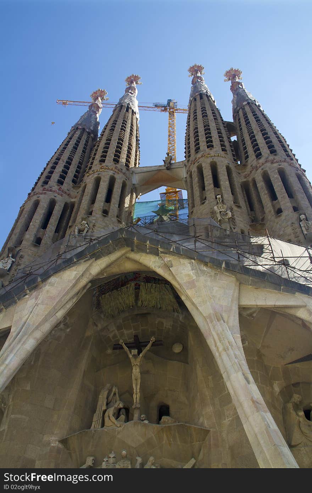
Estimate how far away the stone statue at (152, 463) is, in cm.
1053.9
